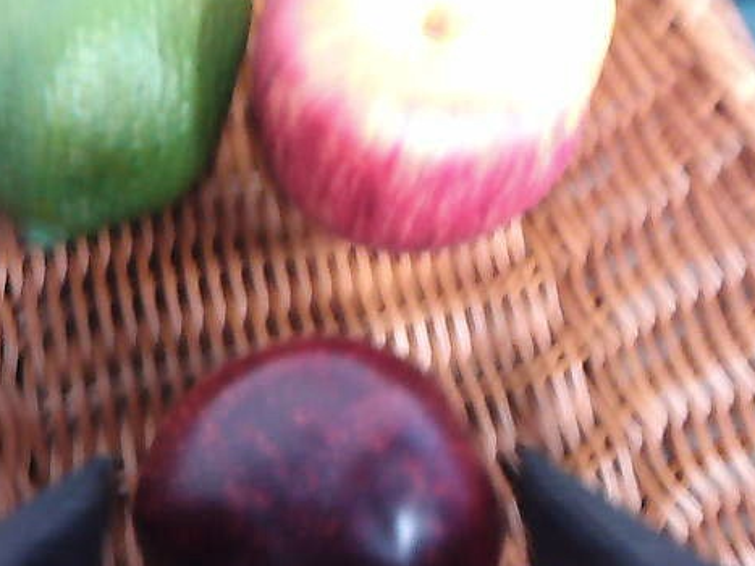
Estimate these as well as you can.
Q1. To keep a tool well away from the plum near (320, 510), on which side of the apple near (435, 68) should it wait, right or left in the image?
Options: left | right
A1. right

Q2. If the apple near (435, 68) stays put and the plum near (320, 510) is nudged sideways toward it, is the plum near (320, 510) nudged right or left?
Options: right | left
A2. right

